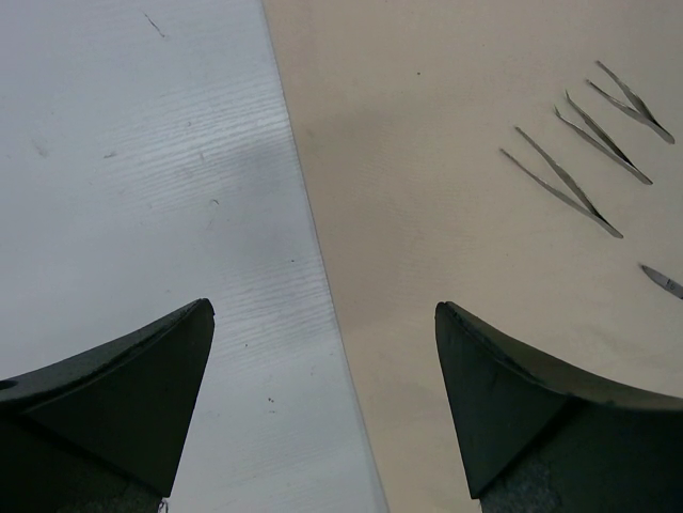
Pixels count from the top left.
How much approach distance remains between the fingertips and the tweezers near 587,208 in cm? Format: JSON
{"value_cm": 17.5}

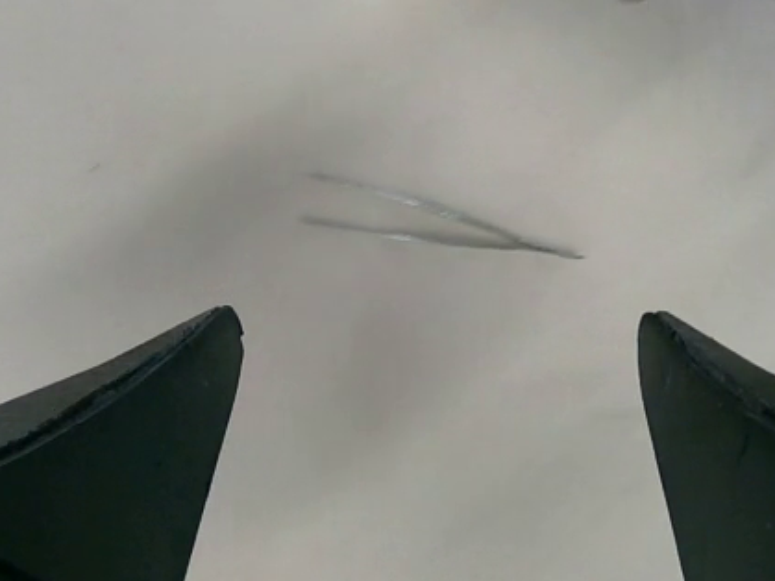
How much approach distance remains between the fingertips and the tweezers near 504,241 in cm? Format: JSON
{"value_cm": 14.3}

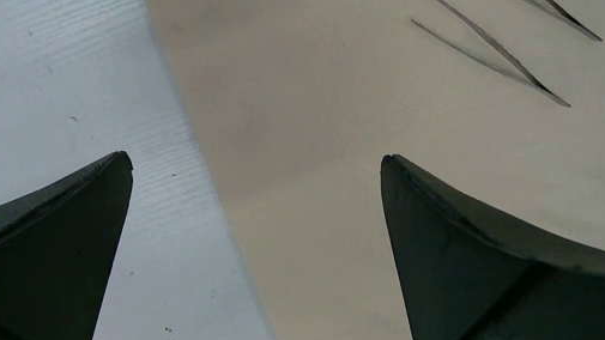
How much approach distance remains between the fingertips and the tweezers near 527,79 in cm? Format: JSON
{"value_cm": 14.3}

